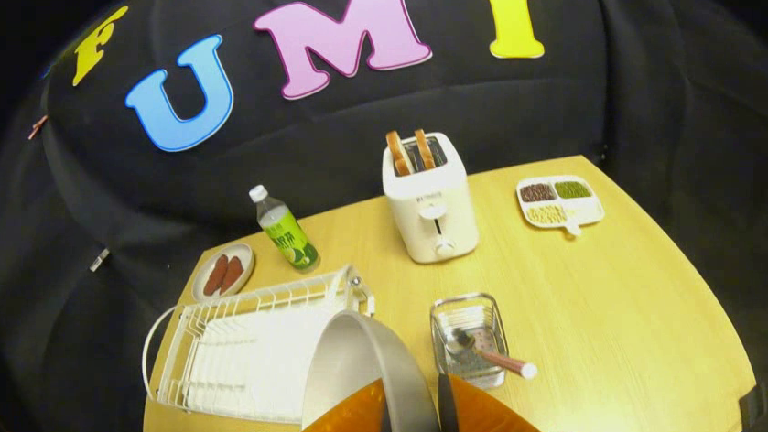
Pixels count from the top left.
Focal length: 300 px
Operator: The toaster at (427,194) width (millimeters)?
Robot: 108 mm
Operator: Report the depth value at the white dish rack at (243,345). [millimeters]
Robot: 425 mm
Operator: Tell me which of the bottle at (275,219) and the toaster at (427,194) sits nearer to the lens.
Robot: the toaster
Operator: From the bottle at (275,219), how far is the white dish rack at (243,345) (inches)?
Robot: 10.0 in
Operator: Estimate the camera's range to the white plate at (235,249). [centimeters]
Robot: 63.5 cm
